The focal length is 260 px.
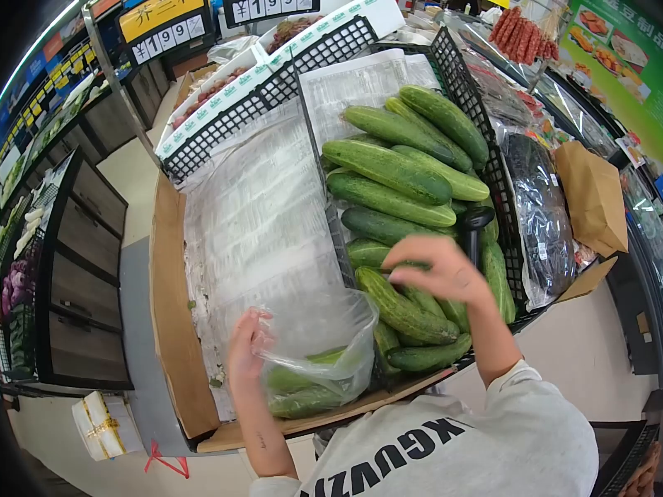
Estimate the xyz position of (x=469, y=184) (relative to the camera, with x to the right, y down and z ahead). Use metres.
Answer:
(0.264, -0.125, 0.429)

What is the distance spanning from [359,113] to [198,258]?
1.810 ft

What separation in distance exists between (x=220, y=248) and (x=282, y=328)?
0.953ft

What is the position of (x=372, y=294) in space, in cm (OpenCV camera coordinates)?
(6.6, 7.4, 40.2)

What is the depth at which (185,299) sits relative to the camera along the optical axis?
0.59 metres

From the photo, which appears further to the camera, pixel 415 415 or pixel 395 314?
pixel 395 314

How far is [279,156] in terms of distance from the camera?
1.942 ft

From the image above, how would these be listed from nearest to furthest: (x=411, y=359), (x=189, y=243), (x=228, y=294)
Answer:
(x=411, y=359) < (x=228, y=294) < (x=189, y=243)

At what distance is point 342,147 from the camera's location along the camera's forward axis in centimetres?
39.7

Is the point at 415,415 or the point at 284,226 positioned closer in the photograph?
the point at 415,415

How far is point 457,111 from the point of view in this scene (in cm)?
40.5

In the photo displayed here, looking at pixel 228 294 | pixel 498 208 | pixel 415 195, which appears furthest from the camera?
pixel 228 294

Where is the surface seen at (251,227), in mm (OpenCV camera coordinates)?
(-188, -49, 579)

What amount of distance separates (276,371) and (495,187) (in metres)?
0.60

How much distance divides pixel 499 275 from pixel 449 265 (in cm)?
27.0

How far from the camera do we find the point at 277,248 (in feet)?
1.72

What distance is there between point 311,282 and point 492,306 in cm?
33.2

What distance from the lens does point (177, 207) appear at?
27.39 inches

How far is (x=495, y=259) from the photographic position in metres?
0.43

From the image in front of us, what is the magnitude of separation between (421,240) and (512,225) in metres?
0.34

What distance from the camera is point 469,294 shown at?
0.25 metres

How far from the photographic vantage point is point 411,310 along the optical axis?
0.41 metres
